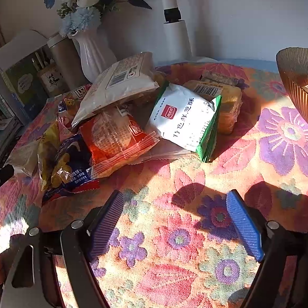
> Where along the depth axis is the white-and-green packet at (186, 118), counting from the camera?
14.7 cm
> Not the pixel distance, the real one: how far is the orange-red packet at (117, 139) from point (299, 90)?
18.0 cm
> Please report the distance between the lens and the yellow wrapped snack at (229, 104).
15.5 cm
